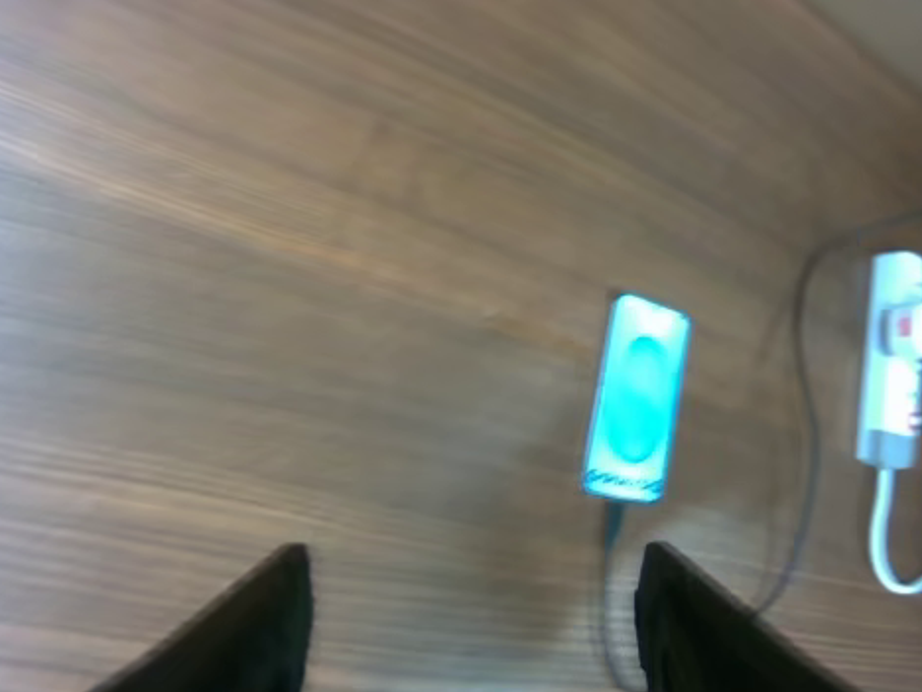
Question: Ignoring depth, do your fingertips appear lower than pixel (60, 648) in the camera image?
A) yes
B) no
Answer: B)

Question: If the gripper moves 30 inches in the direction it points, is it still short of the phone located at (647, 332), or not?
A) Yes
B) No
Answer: B)

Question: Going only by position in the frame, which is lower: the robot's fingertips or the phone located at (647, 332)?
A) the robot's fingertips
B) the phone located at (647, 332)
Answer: A)

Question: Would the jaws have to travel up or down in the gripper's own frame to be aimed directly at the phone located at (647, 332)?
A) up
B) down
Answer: B)

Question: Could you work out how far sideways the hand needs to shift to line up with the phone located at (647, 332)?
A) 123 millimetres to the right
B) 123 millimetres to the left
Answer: A)

